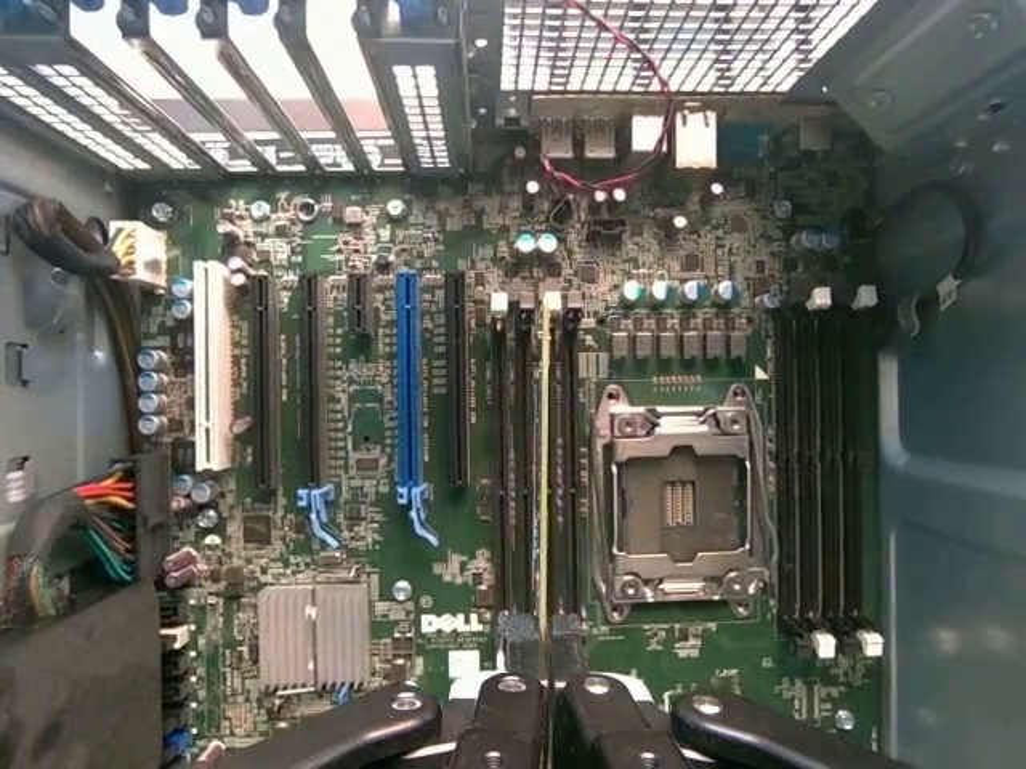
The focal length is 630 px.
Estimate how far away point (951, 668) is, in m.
0.243
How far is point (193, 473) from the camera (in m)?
0.271
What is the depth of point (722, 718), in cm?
8.4
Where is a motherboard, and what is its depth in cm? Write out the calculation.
Location: (454, 407)
Edge pixels: (172, 454), (874, 438)
Size in pixels = √((874 - 172)² + (454 - 438)²) = 702 px
Actual size ≈ 30.8 cm
Depth = focal length · actual size / size in pixels = 630 · 30.8 / 702 = 27.6 cm
